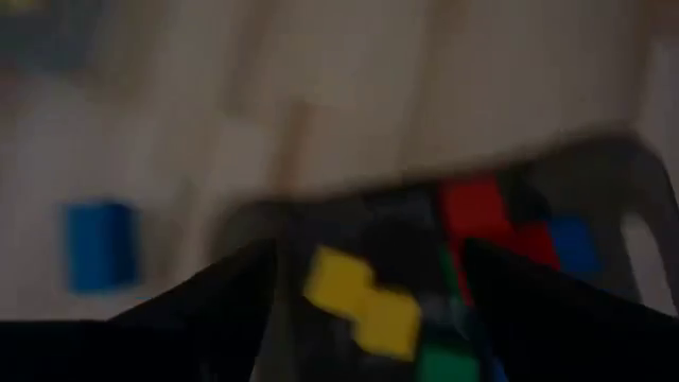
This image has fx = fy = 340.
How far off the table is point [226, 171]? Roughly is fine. 0.00 m
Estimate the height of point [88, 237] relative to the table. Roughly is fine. 0.03 m
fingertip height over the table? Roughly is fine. 0.12 m
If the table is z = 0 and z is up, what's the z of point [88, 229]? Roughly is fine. 0.03 m
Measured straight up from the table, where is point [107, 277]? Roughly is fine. 0.02 m
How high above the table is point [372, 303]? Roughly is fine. 0.03 m
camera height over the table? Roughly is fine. 0.23 m
